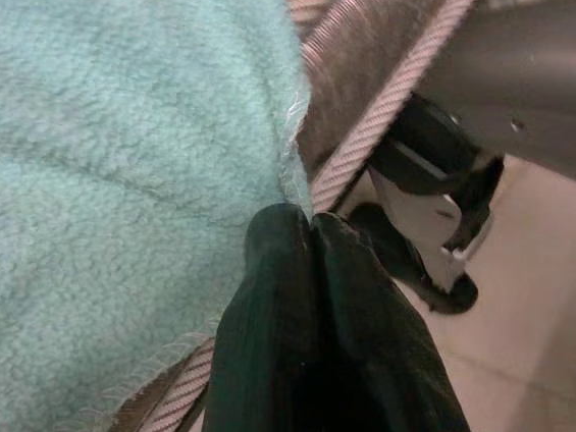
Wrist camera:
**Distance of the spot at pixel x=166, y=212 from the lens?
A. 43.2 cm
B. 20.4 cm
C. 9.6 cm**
C

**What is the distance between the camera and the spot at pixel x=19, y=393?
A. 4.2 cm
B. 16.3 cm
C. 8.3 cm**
C

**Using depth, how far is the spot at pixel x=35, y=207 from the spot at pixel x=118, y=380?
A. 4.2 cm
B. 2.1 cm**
A

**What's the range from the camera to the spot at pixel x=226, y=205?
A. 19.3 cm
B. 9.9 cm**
B

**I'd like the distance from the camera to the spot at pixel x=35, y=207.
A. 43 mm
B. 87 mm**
B

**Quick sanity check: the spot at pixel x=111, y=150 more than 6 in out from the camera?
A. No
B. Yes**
A

